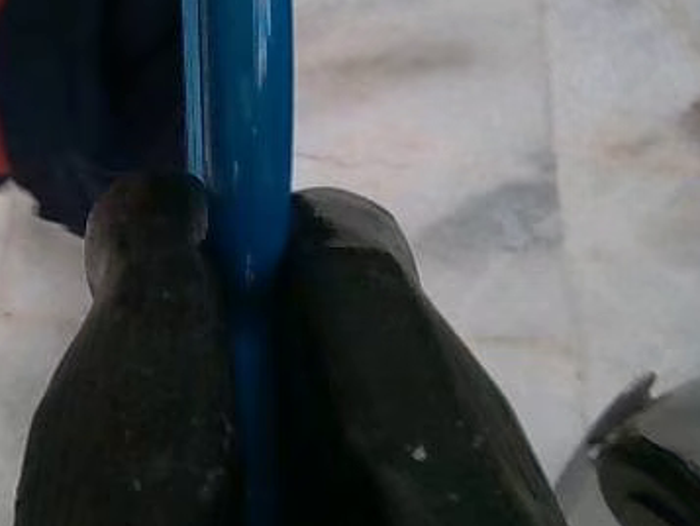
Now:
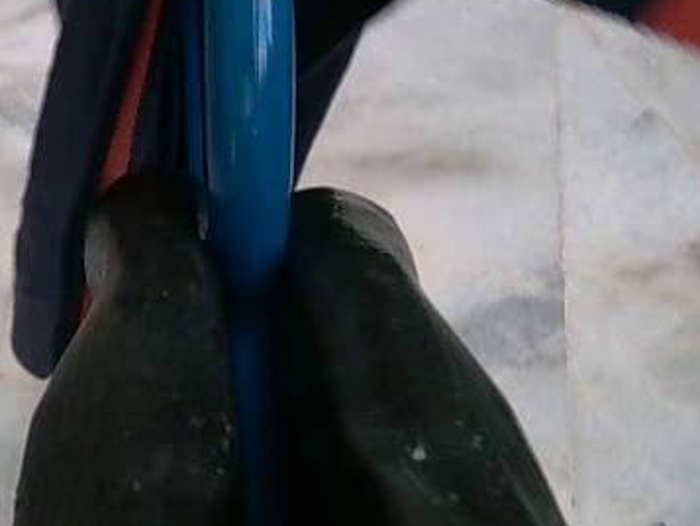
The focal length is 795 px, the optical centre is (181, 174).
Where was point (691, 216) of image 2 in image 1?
[679, 86]
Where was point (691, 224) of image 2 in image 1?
[680, 94]
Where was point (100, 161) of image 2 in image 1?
moved
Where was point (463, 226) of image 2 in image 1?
[451, 120]
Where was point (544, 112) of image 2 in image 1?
out of view
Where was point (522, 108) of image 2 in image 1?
out of view
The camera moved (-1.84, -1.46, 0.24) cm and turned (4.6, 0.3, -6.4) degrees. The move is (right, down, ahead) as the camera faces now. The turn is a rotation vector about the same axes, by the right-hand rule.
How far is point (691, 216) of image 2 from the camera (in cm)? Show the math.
In image 1: (679, 86)
Lens distortion: small
With the camera's turn undone = (679, 86) rotated by (-4.6, -0.3, 6.4) degrees = (675, 206)
Shift in x = 675 - 691 = -16 px
Pixels from centre = 675 - 181 = 494 px
Depth = (focal length · move right - pixels from centre · move ahead) / shift = (795 · (-1.84) - 494 · 0.24) / (-16) = (-1462.8 - 118.56) / (-16) = -1581.36 / (-16) = 98.8 cm
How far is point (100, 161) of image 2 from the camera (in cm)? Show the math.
In image 1: it moved, so can't triangulate
Estimated depth ≈ 12.8 cm
